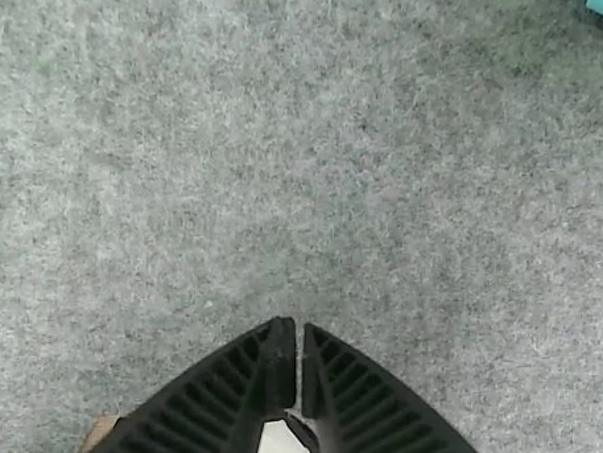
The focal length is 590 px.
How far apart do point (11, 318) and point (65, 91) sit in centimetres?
8.8

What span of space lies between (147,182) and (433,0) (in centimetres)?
11.8

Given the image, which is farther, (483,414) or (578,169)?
(483,414)

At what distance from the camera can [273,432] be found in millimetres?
236

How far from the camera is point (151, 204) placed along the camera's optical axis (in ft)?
0.719

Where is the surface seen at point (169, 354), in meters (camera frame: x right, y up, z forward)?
(-0.051, -0.050, 0.233)

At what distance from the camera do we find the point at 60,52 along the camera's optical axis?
0.207 meters

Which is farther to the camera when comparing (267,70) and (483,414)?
(483,414)

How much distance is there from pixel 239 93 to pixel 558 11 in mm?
113

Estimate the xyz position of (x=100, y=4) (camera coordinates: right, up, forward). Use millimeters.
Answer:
(-66, 73, 203)

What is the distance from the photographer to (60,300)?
22.8 cm

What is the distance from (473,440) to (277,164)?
0.140 meters

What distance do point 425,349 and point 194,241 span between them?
9.9 cm

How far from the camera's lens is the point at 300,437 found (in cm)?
23.8

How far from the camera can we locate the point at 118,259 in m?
0.224

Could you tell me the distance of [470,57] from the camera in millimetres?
206

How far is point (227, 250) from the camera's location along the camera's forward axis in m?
0.223

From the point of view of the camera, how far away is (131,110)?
0.211 meters

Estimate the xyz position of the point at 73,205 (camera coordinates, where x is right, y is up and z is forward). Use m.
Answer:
(-0.081, 0.007, 0.220)

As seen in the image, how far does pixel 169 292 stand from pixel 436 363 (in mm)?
108
